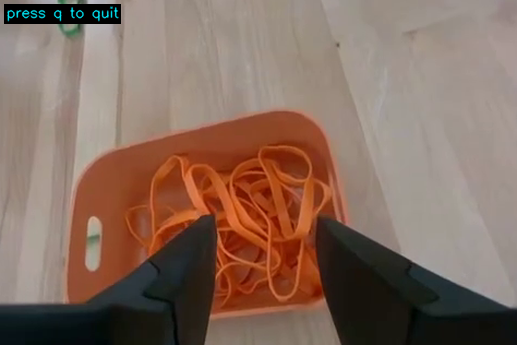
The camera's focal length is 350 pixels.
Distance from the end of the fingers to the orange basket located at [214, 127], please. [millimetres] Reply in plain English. Distance from the fingertips to the orange basket located at [214, 127]: 108 mm.
